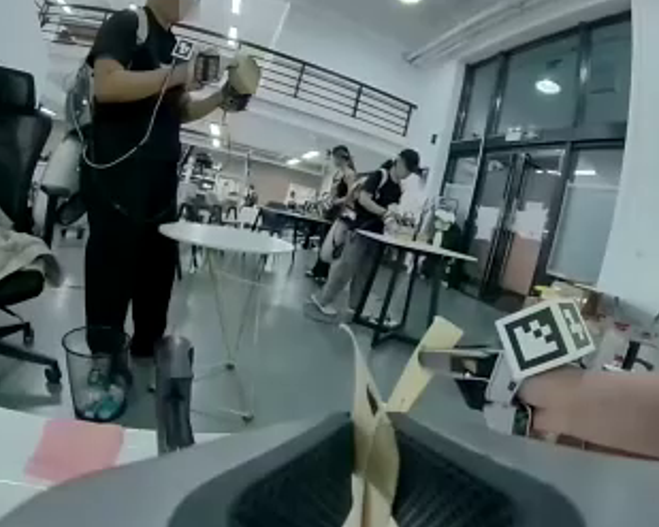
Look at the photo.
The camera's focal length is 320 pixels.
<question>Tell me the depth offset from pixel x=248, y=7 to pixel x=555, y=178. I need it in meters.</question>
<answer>That's about -1.82 metres.</answer>
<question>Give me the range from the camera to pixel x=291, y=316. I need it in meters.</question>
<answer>The camera is 2.45 metres from pixel x=291, y=316.</answer>
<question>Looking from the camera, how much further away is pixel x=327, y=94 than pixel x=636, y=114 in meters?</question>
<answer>3.58 metres, approximately.</answer>
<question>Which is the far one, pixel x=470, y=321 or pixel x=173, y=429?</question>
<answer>That's pixel x=470, y=321.</answer>
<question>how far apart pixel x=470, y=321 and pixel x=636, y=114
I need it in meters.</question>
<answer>The distance is about 3.03 metres.</answer>
